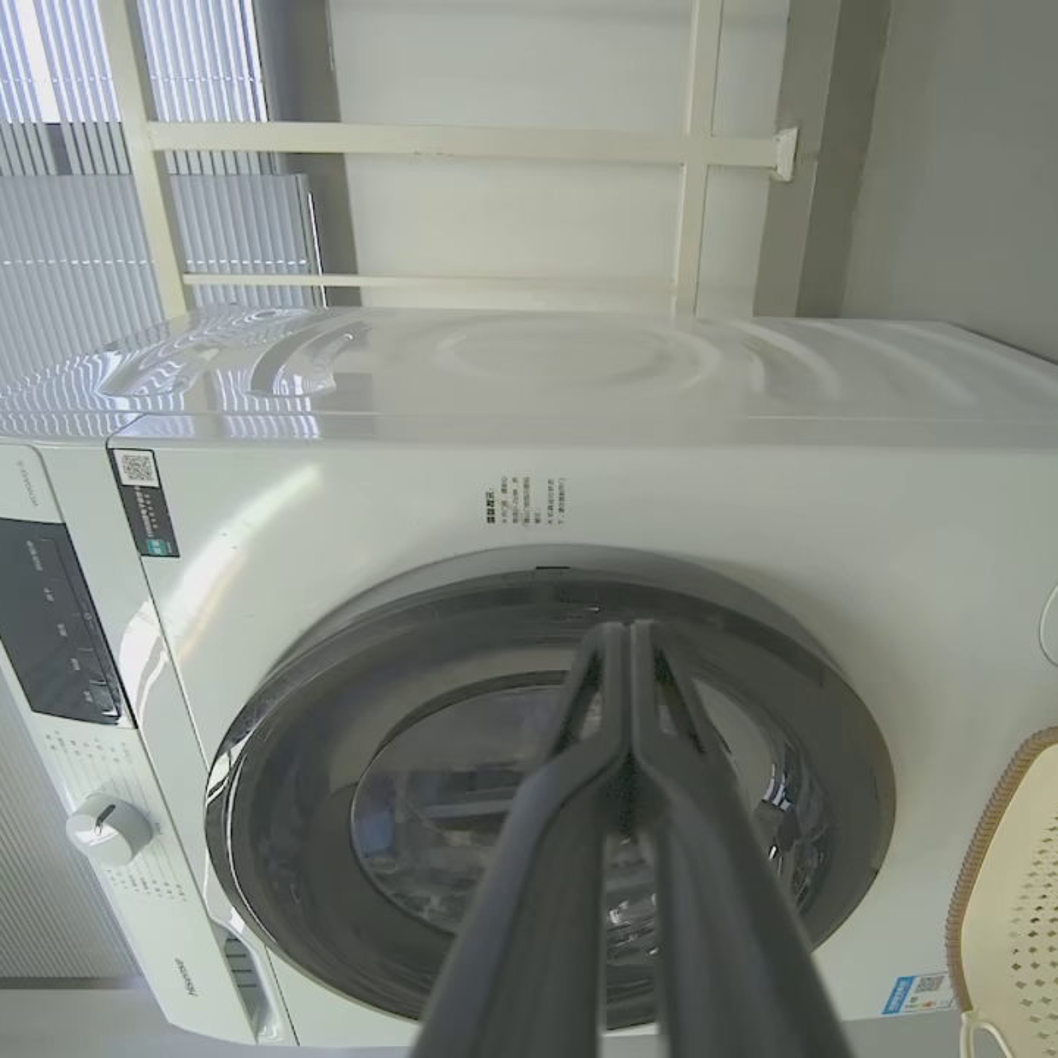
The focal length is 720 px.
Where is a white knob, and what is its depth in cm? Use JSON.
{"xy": [108, 828], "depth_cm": 43.3}
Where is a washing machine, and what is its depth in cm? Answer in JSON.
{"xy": [303, 516], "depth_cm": 37.4}
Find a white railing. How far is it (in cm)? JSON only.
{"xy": [688, 149], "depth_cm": 98.1}
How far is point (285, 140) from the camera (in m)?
0.886
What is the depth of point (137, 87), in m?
0.801
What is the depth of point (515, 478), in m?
0.368
